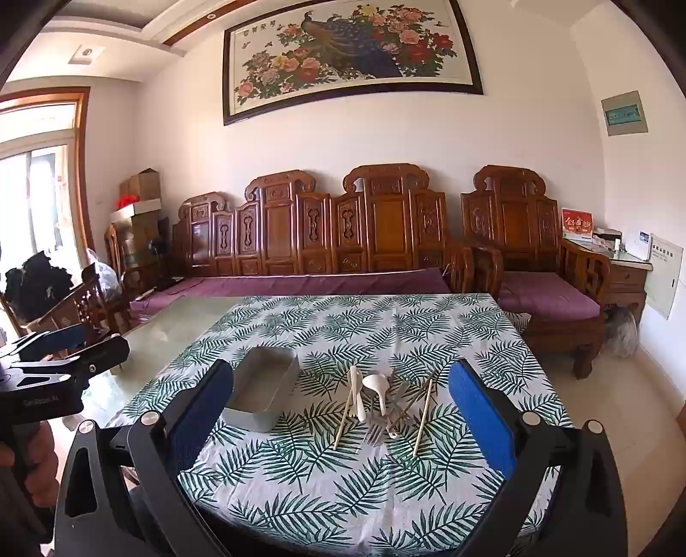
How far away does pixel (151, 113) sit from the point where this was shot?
Pixel (151, 113) sits 162 cm from the camera.
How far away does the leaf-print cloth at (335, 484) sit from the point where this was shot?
The leaf-print cloth at (335, 484) sits 31 cm from the camera.
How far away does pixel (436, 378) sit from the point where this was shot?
Pixel (436, 378) sits 51 cm from the camera.
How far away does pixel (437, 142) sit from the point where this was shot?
Pixel (437, 142) sits 136 cm from the camera.
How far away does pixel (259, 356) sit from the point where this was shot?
Pixel (259, 356) sits 60 cm from the camera.
